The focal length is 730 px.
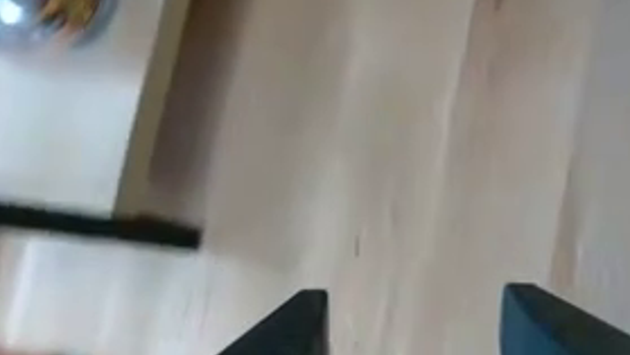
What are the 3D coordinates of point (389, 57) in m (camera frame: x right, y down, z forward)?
(0.027, -0.044, 0.267)

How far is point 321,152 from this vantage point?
0.919 feet

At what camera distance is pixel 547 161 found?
219mm

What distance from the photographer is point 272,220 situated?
11.43 inches

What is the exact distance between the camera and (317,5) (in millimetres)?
298

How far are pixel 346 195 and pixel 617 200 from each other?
0.098 meters

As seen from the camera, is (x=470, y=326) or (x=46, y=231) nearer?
(x=470, y=326)

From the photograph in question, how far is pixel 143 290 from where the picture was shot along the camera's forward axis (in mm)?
335

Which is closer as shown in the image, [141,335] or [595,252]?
[595,252]

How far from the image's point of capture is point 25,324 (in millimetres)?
396

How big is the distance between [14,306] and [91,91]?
0.529 ft

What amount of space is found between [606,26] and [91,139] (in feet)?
0.661

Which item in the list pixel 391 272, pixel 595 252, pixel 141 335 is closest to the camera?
pixel 595 252

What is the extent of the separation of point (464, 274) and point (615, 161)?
0.189 ft

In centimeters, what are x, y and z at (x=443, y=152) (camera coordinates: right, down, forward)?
(4.3, -0.8, 24.4)

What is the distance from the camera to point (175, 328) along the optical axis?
0.316 m

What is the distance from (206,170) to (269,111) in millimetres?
42

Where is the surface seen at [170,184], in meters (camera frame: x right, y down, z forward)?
(-0.066, 0.003, 0.337)

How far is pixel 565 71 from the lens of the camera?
0.725ft

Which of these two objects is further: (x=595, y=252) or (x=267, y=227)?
(x=267, y=227)

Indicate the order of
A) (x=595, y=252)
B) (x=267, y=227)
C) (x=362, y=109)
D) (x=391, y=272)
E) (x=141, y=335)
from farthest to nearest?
(x=141, y=335)
(x=267, y=227)
(x=362, y=109)
(x=391, y=272)
(x=595, y=252)

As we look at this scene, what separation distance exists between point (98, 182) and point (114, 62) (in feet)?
0.167

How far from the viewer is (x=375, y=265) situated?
0.253 meters
